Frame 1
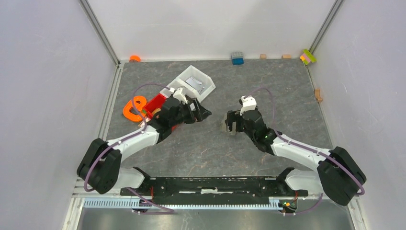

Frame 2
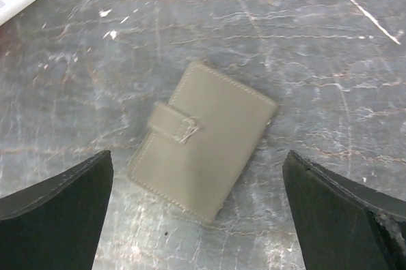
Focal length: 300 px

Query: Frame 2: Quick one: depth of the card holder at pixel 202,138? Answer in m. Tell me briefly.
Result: 0.222 m from the camera.
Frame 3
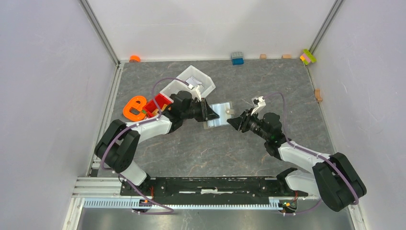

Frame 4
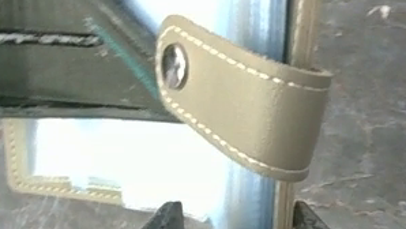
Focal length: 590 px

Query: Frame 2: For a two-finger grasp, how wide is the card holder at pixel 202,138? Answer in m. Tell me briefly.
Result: Looks like 0.082 m.
